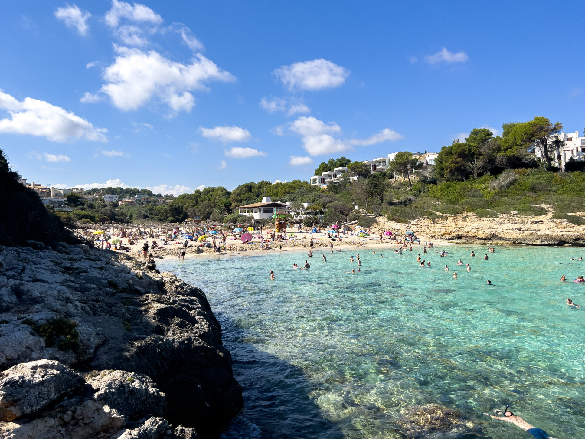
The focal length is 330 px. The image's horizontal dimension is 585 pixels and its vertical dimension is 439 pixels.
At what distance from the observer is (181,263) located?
32.1 metres

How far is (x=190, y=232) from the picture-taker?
190 feet

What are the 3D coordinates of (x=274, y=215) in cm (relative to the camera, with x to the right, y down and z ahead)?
(-343, -80, 6297)

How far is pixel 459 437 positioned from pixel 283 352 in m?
5.57

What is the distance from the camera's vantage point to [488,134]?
63624mm

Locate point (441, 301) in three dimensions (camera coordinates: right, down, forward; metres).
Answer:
(7.83, 4.30, 17.04)

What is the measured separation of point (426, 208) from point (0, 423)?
58787mm

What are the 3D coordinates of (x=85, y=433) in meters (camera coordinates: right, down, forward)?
(-2.53, 2.63, 4.09)

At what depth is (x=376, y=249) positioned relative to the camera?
1523 inches

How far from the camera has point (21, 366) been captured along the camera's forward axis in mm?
4096

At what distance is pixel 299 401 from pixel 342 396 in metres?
1.11

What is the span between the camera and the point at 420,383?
8.72m

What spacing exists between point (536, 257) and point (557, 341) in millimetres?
23114

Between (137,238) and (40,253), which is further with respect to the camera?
(137,238)

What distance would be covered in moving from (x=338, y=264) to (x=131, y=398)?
2602 centimetres

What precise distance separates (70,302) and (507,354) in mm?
12444

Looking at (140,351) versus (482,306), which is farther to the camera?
(482,306)

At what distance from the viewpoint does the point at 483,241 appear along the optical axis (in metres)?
41.5

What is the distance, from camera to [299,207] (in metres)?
74.2

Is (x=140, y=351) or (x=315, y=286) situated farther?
(x=315, y=286)

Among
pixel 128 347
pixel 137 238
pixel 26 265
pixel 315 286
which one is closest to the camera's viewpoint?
pixel 128 347

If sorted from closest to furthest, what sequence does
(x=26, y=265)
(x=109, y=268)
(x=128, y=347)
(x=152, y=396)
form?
(x=152, y=396) → (x=128, y=347) → (x=26, y=265) → (x=109, y=268)

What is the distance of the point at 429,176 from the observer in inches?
2828
